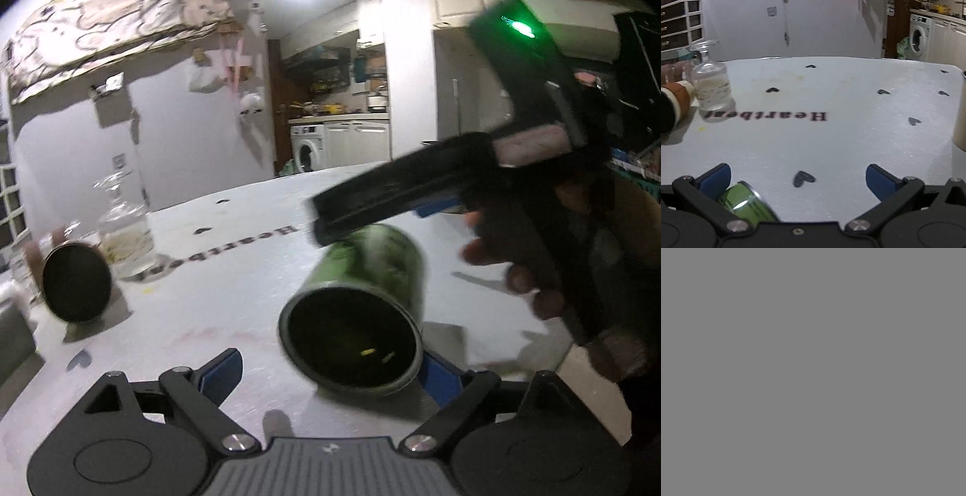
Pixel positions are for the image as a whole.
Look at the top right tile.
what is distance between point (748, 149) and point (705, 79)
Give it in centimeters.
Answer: 16.5
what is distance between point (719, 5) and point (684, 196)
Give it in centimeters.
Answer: 131.7
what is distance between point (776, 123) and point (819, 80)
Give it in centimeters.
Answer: 18.7
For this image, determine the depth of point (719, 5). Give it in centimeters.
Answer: 102.5
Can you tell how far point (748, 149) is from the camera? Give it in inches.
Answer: 10.5
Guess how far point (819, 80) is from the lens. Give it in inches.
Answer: 18.2
